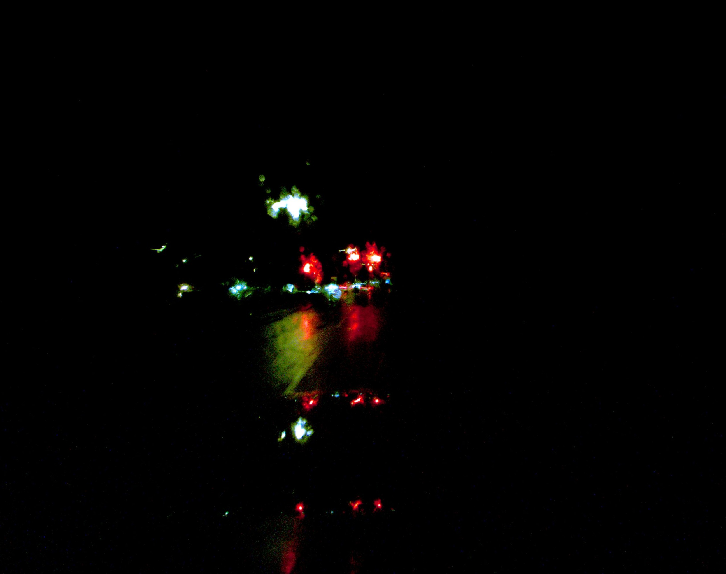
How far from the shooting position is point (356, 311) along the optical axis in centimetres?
1574

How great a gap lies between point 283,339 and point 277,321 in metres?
4.07

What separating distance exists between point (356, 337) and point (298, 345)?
1776 mm

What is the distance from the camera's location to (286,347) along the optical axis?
22.2ft

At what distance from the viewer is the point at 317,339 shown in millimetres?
7540

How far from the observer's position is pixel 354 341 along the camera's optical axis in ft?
24.6

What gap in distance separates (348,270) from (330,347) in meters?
49.8

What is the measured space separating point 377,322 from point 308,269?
2494 centimetres

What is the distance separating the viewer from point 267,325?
34.2ft

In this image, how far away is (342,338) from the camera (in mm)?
7663

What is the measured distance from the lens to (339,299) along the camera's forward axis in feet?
184

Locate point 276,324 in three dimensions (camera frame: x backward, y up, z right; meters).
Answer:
(-10.51, -1.49, -3.57)

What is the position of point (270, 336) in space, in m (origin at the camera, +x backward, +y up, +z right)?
(-8.18, -1.51, -2.94)

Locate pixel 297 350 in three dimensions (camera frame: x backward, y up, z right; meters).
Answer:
(-6.39, -1.52, -1.66)

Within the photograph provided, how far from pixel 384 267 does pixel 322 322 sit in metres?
36.1

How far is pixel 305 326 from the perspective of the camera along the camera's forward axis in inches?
390

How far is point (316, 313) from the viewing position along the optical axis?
1451 cm
